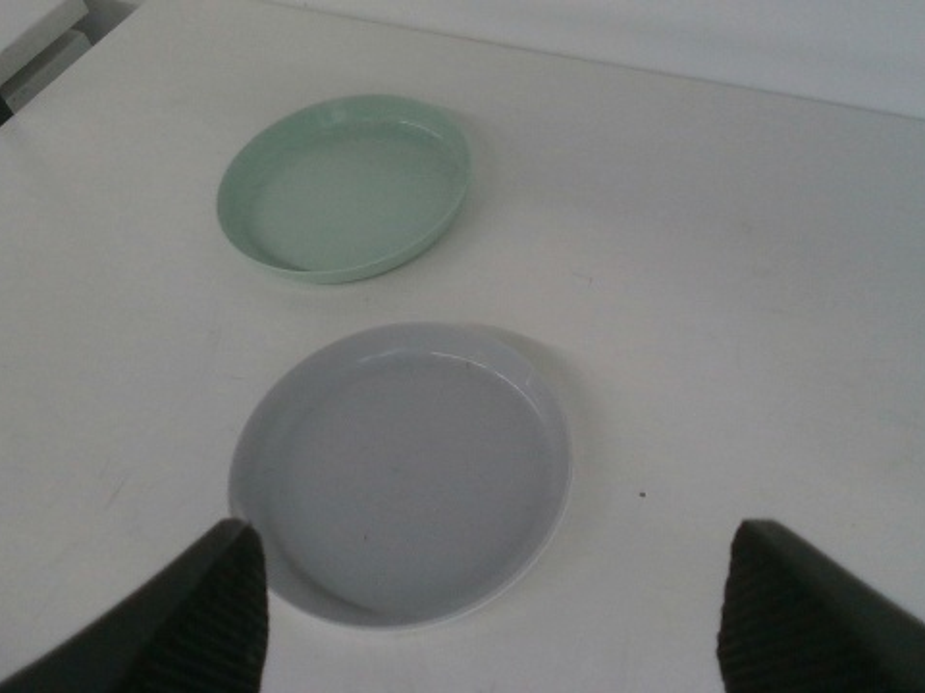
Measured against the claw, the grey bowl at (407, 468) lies left.
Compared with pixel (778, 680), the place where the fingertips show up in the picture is higher.
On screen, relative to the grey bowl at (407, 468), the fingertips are lower.
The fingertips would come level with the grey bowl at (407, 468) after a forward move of 12.8 in.
